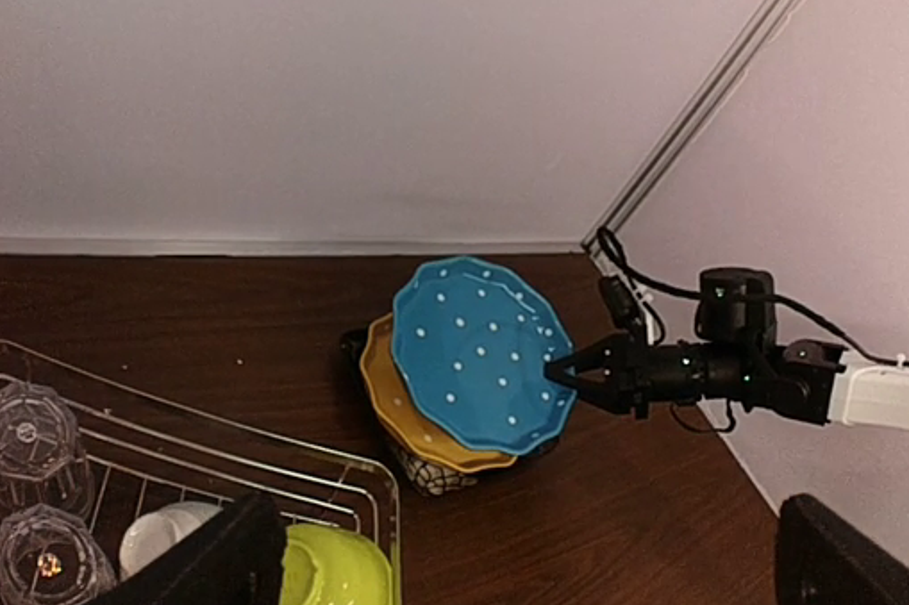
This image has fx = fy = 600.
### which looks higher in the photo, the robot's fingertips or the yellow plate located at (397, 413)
the yellow plate located at (397, 413)

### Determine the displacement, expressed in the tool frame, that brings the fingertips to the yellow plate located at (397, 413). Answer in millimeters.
left 116 mm / down 276 mm / forward 331 mm

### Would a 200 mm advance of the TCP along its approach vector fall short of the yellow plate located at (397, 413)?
yes

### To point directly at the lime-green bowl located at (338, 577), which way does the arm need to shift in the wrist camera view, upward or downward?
down

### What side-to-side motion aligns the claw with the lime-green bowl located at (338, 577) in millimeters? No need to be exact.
left 116 mm

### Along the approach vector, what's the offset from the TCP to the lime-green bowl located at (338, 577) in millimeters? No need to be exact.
133 mm

